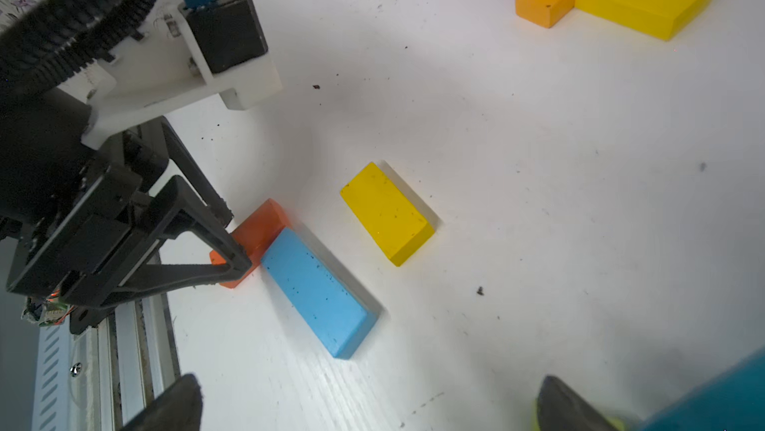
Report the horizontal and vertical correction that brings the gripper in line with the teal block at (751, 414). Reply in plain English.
About 12.8 cm to the right and 2.0 cm down.
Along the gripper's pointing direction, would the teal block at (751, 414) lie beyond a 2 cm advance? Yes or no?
No.
